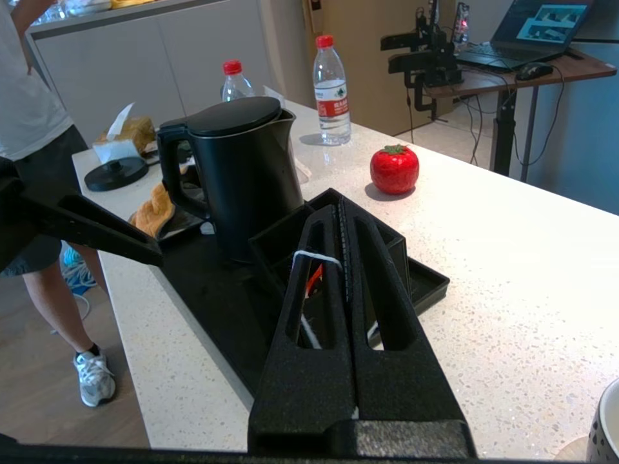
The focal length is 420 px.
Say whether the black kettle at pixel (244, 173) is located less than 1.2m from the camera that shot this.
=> yes
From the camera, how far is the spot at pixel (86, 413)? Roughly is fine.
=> 1.39m
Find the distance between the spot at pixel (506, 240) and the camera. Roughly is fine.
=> 0.52m
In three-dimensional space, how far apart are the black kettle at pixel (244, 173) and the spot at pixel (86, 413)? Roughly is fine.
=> 1.31m
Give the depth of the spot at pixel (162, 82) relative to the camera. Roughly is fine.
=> 2.23m
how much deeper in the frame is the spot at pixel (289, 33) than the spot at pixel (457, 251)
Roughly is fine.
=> 1.94m
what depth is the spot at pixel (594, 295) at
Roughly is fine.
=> 0.42m
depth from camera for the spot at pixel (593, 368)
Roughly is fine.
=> 0.36m
